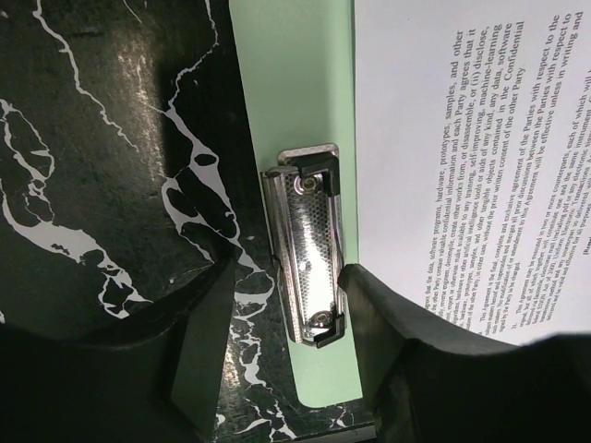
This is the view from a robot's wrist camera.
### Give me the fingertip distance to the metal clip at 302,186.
1.5 inches

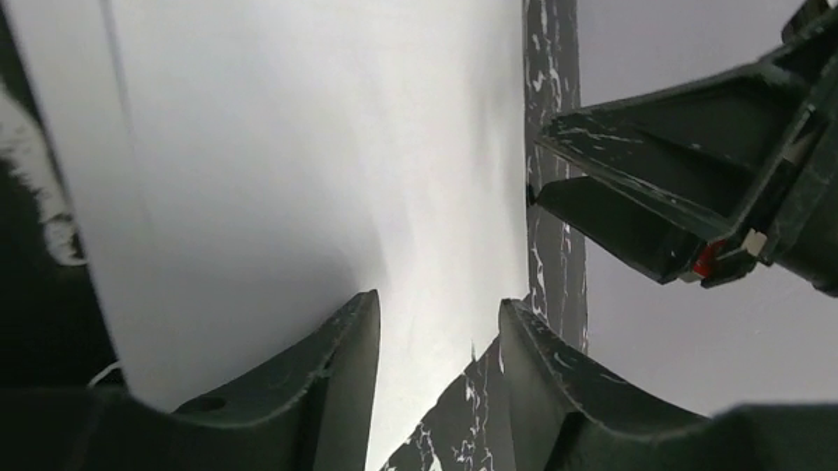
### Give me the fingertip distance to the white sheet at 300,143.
2.3 inches

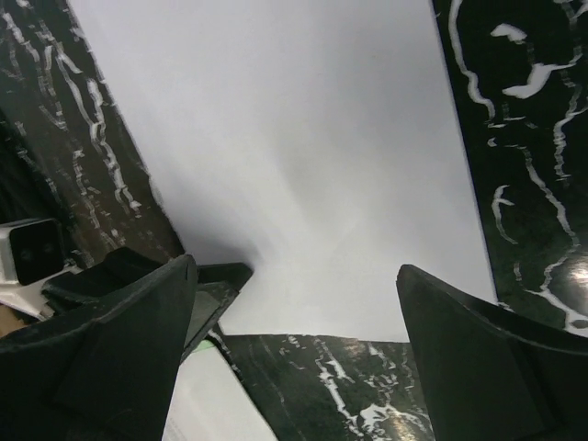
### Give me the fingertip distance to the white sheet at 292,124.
3.5 inches

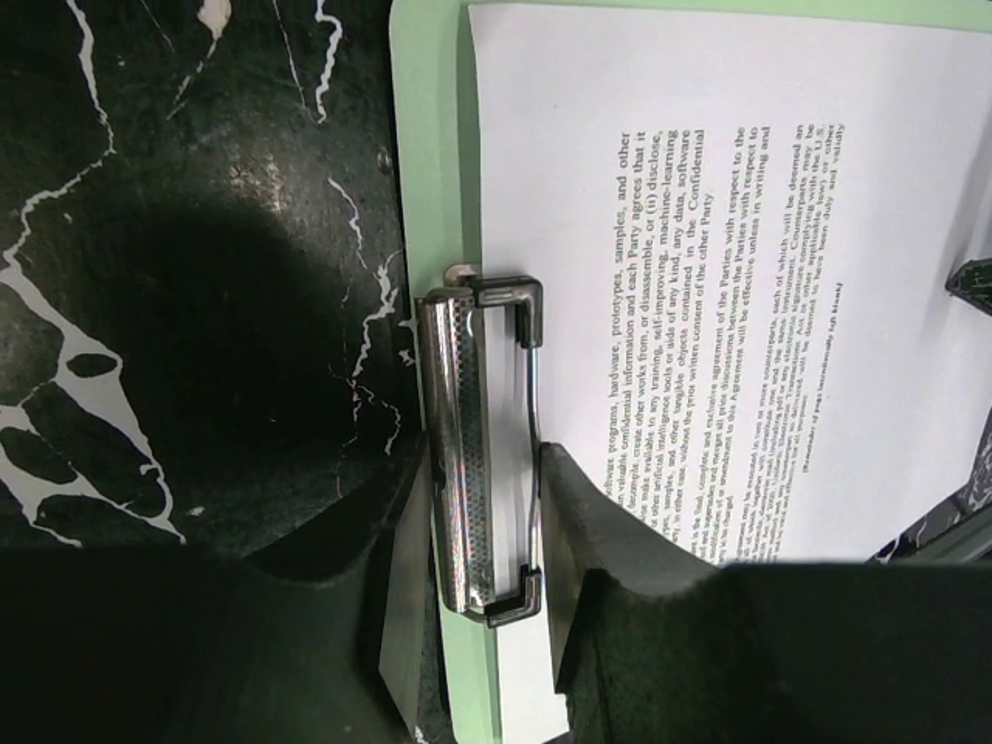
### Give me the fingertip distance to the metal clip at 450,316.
1.5 inches

